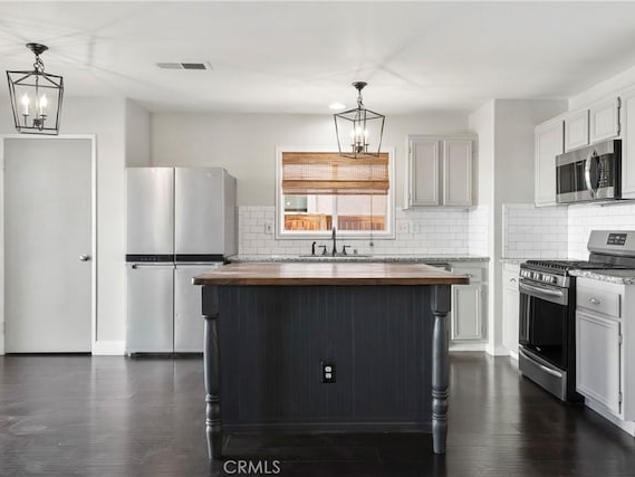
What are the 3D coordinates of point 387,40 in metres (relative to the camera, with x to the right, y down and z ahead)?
(0.49, -1.37, 3.78)

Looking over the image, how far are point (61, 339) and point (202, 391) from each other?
218 centimetres

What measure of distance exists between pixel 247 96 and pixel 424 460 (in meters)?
3.81

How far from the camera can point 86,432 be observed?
3337 millimetres

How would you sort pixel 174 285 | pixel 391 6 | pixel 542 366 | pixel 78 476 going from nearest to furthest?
pixel 78 476 < pixel 391 6 < pixel 542 366 < pixel 174 285

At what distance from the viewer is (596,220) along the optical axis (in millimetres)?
4901

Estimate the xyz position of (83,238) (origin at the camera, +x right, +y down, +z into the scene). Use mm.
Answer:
(-2369, 0, 5575)

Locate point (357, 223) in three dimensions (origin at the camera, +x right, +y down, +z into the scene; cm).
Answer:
(47, -17, 634)

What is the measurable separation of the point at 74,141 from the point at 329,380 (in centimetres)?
388

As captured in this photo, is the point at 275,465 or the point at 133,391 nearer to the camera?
the point at 275,465

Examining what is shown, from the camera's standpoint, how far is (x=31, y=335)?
5549mm

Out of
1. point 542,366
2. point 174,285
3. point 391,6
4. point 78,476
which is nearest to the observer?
point 78,476

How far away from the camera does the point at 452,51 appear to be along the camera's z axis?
13.2 ft

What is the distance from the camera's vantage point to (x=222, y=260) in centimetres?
554

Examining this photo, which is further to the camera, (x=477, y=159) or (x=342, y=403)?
(x=477, y=159)

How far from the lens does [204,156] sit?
246 inches

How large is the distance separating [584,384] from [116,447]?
119 inches

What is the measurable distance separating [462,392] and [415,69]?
260cm

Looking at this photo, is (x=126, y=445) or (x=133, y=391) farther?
(x=133, y=391)

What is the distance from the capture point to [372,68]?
445 centimetres

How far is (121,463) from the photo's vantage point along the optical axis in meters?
2.90

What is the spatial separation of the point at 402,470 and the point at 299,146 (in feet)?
13.7

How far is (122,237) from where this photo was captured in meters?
5.57
